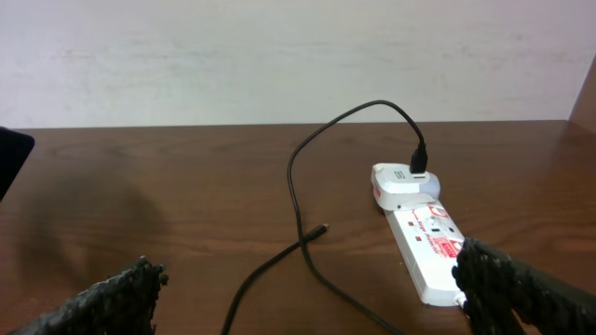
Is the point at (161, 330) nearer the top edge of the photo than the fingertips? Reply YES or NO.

NO.

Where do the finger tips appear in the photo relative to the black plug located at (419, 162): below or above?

Below.

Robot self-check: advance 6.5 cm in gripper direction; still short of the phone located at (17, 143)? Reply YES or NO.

YES.

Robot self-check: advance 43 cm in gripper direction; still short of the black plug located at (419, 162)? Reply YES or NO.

NO.

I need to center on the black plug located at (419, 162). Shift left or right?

Right.

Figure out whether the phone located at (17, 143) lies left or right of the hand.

Left.

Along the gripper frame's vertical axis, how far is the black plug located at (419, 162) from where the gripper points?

Down: 6.5 cm.

